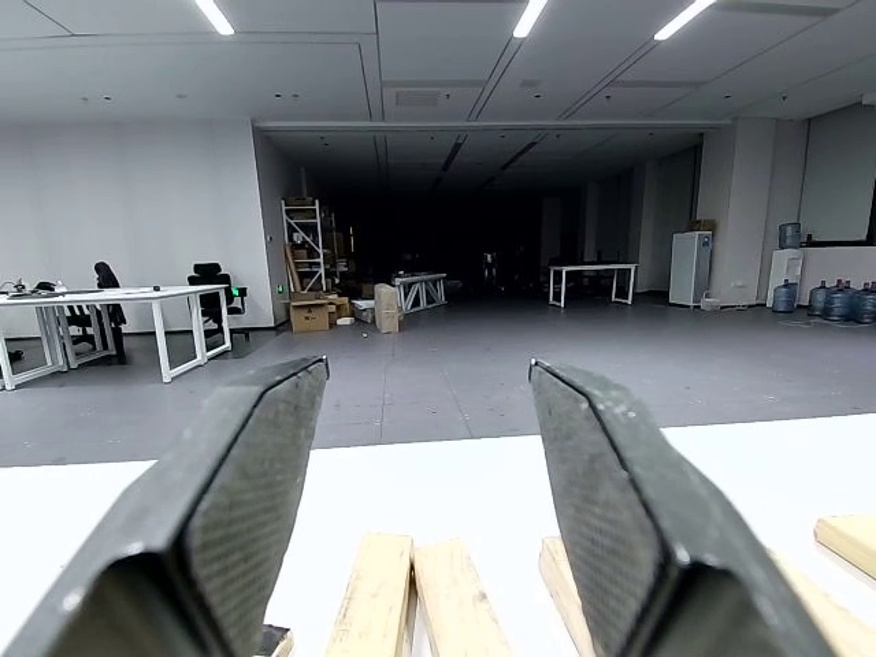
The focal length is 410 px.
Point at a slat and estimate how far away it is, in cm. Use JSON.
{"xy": [460, 619], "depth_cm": 21.6}
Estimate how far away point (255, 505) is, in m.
0.065
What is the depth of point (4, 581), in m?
0.275
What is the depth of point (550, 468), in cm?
8.6
